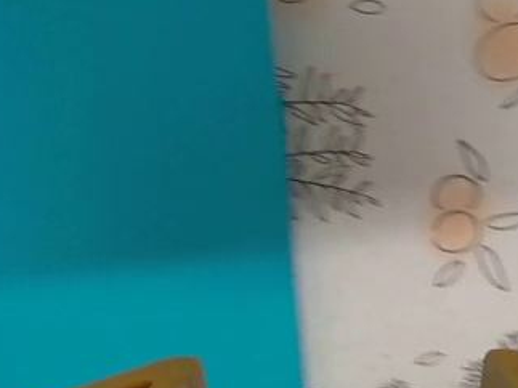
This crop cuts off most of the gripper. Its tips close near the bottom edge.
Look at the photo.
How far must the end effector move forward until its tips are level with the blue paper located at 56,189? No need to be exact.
The blue paper located at 56,189 is 4 cm ahead.

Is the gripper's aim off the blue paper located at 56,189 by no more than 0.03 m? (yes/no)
no

